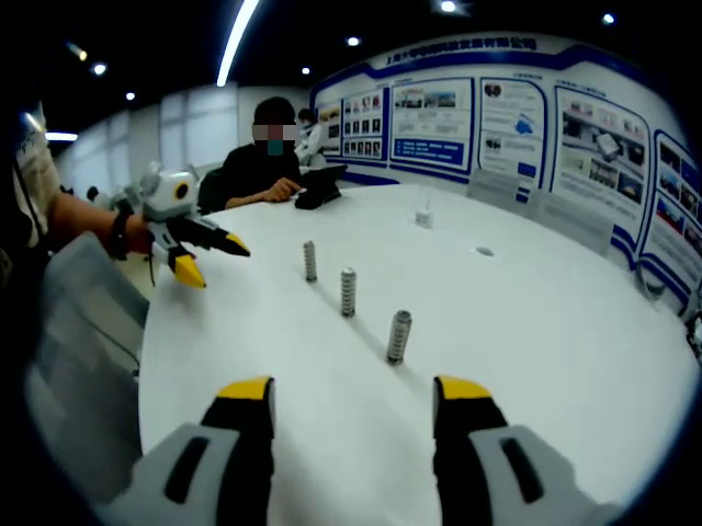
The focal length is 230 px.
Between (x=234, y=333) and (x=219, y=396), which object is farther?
(x=234, y=333)

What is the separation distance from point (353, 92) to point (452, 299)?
3748 mm

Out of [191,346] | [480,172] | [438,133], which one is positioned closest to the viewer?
[191,346]

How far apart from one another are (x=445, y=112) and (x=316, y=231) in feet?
7.552

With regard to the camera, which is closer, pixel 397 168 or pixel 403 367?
pixel 403 367

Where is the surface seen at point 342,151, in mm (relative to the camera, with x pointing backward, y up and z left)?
(-3521, 2017, 205)

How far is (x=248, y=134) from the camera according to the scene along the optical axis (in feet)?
11.617

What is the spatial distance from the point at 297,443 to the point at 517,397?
0.635 feet

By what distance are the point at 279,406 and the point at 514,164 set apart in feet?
7.353

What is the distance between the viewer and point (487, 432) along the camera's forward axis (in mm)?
52

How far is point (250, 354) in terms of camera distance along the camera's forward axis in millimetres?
201

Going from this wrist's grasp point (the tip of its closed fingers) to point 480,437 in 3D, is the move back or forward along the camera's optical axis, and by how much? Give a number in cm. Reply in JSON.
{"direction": "back", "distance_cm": 7.5}

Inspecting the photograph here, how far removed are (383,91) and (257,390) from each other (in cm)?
334.6

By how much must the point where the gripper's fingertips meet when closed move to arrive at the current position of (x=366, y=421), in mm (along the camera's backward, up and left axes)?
(-23, -53, -5)

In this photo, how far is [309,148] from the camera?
2.239m

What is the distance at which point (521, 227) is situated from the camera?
0.628 m

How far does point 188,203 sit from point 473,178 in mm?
2096

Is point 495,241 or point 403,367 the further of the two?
point 495,241

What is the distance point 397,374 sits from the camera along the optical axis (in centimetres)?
19.0

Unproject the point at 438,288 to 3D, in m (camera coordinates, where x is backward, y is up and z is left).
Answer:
(-0.310, -0.025, -0.117)

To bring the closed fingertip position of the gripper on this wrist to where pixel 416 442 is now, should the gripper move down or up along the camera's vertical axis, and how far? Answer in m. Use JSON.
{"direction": "down", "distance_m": 0.064}

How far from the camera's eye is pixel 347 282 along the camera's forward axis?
23.5cm

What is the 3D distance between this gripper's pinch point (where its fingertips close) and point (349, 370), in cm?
7.3

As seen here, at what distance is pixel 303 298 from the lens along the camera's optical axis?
285 millimetres

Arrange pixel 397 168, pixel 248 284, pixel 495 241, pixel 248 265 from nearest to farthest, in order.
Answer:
pixel 248 284 < pixel 248 265 < pixel 495 241 < pixel 397 168

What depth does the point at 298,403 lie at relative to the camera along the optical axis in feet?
0.525

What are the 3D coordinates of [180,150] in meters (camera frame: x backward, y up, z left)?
(-2.892, 2.222, 3.214)
